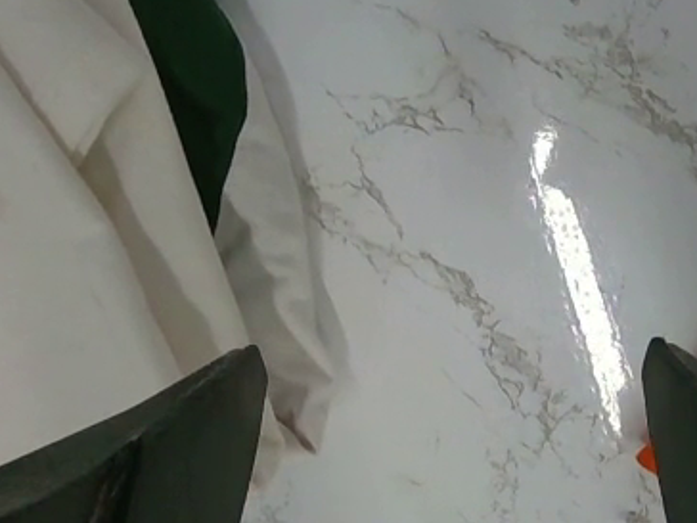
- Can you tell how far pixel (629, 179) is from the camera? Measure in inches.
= 9.7
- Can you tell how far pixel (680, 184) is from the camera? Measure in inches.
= 9.5
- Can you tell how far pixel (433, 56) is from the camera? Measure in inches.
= 10.1
